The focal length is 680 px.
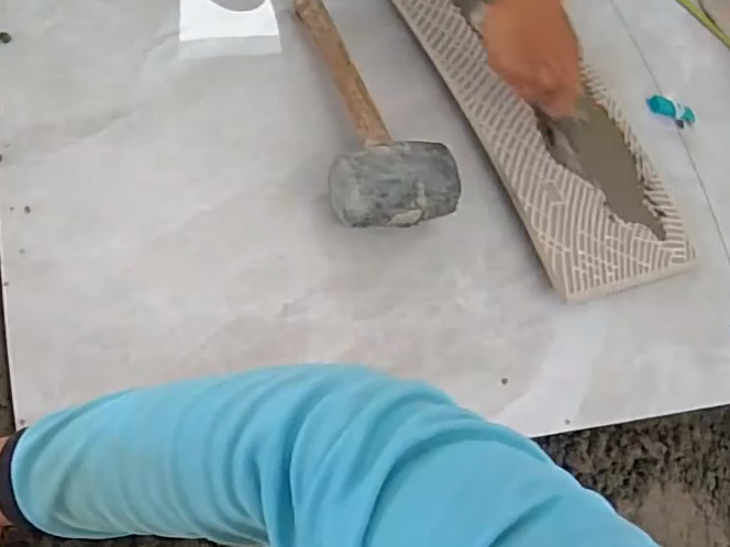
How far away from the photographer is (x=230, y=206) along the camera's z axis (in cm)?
58.9

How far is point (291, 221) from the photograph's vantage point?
60.3cm

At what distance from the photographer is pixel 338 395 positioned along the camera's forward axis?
267mm

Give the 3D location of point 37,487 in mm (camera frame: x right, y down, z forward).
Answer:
(-170, 107, 310)

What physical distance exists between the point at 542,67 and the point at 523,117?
11.2cm

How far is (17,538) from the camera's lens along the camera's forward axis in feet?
1.516

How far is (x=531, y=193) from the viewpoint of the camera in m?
0.659

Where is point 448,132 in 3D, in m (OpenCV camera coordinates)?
(0.086, -0.144, 0.674)

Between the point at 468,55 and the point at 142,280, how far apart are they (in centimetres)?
42.8

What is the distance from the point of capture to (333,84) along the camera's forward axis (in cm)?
64.5

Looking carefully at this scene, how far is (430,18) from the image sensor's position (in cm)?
72.4

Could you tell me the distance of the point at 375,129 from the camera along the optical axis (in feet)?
2.023

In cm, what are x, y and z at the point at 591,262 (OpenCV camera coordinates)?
(22.5, -2.2, 65.4)

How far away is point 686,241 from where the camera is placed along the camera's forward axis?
73.1 cm
